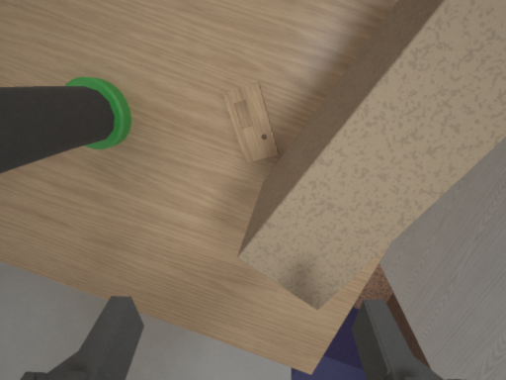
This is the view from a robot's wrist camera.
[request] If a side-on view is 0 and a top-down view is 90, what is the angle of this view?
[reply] 68 degrees.
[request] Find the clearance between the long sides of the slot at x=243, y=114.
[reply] 0.015 m.
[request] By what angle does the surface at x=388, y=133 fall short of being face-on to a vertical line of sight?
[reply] 0 degrees.
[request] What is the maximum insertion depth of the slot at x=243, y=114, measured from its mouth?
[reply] 0.006 m.
